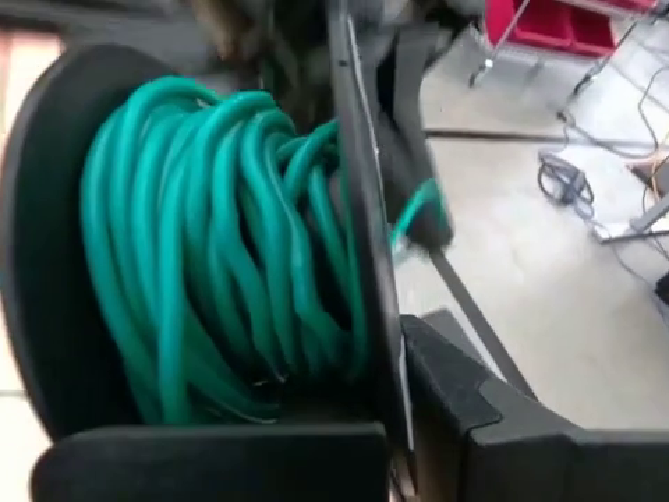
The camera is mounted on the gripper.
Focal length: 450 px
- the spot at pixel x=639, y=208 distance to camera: 2.42 meters.
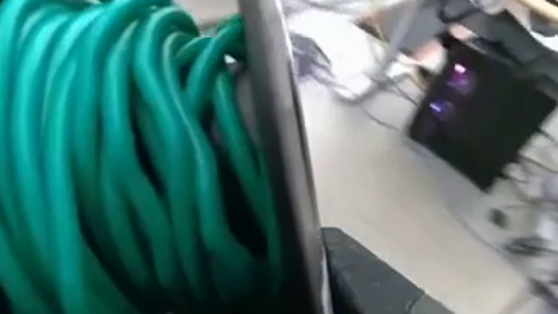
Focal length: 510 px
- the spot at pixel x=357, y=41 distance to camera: 2.97 meters.
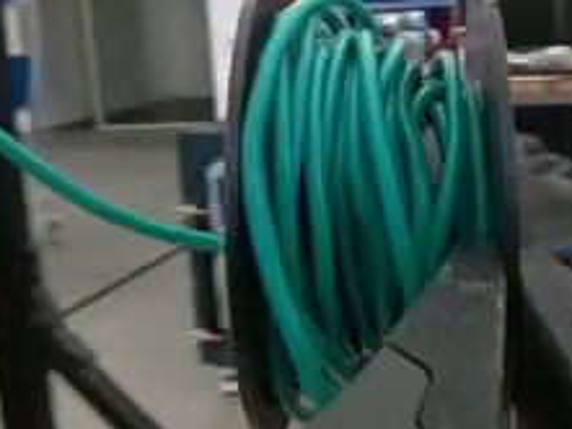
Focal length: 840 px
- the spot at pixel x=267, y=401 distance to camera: 0.12 meters.
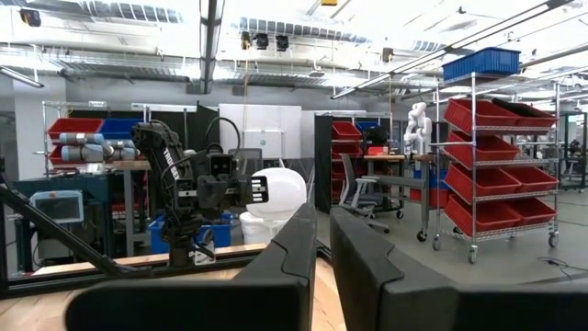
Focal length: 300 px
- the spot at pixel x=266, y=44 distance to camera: 4.64 meters.
